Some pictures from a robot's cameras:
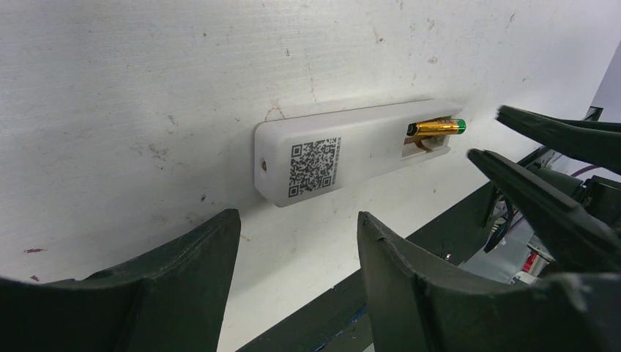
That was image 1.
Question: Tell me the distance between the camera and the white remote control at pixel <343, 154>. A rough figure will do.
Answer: approximately 156 millimeters

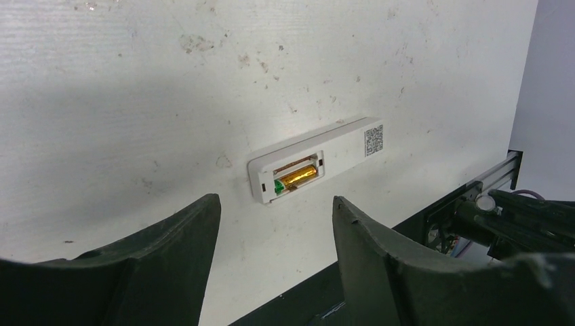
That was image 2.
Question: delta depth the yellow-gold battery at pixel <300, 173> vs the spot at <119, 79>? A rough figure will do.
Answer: approximately 74 millimeters

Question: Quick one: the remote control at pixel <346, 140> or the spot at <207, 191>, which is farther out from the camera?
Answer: the remote control at pixel <346, 140>

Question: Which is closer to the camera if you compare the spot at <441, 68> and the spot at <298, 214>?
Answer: the spot at <298, 214>

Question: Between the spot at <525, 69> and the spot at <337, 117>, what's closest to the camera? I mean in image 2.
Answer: the spot at <337, 117>

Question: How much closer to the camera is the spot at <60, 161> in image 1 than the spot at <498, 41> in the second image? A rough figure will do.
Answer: 348 millimeters

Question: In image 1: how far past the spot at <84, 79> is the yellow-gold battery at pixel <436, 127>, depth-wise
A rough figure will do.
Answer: approximately 94 millimeters

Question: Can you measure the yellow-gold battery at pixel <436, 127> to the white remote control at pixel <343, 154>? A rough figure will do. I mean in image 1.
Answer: approximately 72 millimeters

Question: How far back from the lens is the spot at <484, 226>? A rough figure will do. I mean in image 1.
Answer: approximately 424 millimeters

